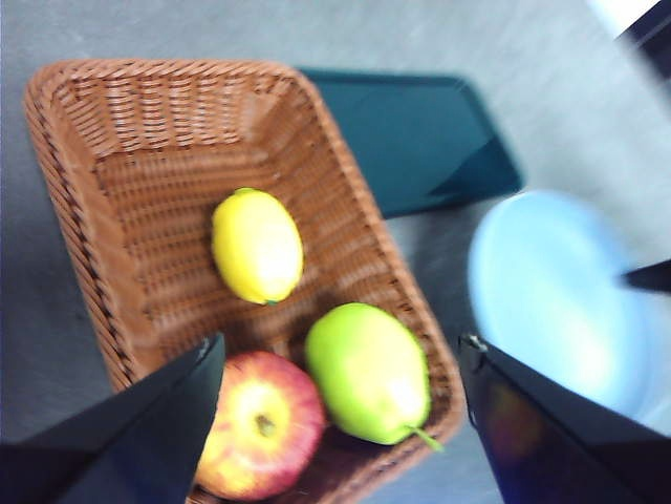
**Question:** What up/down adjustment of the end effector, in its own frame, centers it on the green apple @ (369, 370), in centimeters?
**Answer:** 8.7 centimeters down

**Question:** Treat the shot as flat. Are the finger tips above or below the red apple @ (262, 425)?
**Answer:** above

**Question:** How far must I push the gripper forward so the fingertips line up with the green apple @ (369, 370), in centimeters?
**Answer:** 11.7 centimeters

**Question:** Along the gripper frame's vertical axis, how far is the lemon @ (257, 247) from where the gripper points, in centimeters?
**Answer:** 2.8 centimeters down

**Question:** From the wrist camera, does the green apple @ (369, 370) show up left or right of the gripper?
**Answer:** right

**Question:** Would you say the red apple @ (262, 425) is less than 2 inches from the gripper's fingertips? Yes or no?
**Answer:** no

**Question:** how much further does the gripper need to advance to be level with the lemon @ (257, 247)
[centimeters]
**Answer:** 16.1 centimeters

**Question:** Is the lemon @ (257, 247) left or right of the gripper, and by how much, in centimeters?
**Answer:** 5.3 centimeters left

